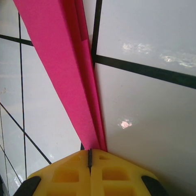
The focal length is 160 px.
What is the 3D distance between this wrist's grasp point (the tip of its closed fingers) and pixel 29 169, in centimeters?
13.6

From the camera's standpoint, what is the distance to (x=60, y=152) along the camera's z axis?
126mm

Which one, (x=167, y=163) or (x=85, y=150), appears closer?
(x=167, y=163)

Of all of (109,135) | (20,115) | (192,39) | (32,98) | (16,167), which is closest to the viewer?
(192,39)

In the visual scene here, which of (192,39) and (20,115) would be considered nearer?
(192,39)

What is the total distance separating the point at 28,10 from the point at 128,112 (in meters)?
0.093

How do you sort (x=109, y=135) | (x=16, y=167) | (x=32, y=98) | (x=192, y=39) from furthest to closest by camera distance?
1. (x=16, y=167)
2. (x=32, y=98)
3. (x=109, y=135)
4. (x=192, y=39)

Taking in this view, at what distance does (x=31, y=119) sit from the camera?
16.0 cm

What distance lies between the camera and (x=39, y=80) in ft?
0.435

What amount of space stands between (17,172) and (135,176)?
0.783 ft

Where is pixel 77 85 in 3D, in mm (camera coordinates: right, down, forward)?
(-11, -7, 88)

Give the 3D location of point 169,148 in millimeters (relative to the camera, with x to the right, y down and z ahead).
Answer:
(28, 20, 64)

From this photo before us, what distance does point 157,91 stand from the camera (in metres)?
0.063

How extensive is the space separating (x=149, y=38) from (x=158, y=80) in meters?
0.016

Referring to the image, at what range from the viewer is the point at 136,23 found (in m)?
0.065

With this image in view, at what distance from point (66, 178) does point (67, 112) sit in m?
0.042

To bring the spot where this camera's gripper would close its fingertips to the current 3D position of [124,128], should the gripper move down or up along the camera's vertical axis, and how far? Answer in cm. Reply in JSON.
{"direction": "up", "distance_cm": 2.1}

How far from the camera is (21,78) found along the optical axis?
0.160 m

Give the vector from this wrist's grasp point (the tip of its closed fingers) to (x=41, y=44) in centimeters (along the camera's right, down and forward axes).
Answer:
(-3.4, -7.2, 1.3)

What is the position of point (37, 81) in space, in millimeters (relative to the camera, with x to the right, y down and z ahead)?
(-52, -14, 135)

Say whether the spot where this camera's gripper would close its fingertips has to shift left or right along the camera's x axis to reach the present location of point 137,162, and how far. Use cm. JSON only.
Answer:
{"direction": "right", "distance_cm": 2.2}

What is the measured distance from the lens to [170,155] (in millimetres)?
64

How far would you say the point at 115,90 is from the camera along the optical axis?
7.7 centimetres

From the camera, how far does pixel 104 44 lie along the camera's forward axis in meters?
0.077

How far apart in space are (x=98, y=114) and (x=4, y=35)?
0.160 m

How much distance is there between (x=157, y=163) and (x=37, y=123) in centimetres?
11.7
